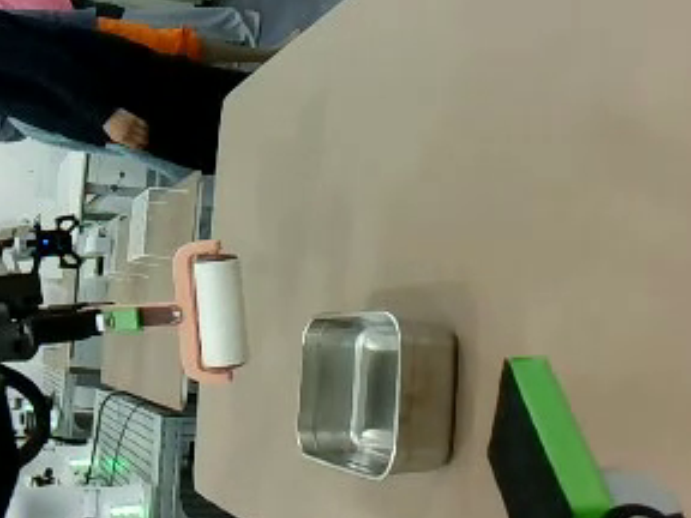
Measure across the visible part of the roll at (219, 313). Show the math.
True span ≈ 10.1 cm
Endpoints: (215, 257), (224, 365)
Span in pixels = √((224 − 215)² + (365 − 257)²) = 108 px
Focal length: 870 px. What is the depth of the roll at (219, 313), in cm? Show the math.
Depth = focal length × true span / span in pixels = 870 × 10.1 / 108 = 81.4 cm
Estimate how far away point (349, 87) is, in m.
0.891
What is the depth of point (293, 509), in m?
0.860
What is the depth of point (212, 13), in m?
4.308
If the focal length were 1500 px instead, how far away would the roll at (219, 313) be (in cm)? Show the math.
Depth = focal length × true span / span in pixels = 1500 × 10.1 / 108 = 140.3 cm
